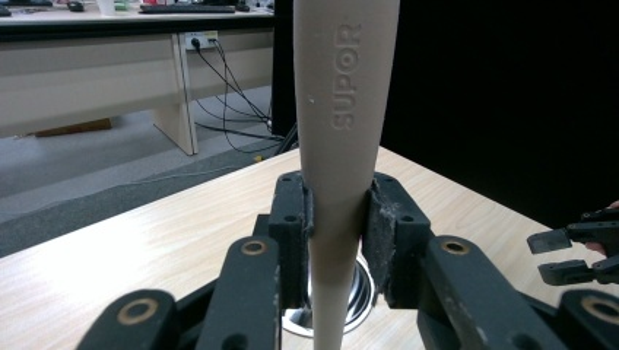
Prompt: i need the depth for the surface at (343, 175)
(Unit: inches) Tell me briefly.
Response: The distance from the camera to the surface at (343, 175) is 3.5 in.

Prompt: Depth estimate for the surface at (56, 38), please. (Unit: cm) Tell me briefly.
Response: The camera sees the surface at (56, 38) at a depth of 83.7 cm.

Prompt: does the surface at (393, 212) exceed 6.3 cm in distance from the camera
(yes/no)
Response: Yes.

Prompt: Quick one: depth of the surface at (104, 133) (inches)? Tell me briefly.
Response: The camera sees the surface at (104, 133) at a depth of 76.3 in.

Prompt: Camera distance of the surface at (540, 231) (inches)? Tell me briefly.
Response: From the viewpoint of this photo, the surface at (540, 231) is 21.0 in away.

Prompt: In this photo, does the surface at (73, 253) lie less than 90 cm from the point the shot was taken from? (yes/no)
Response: Yes.

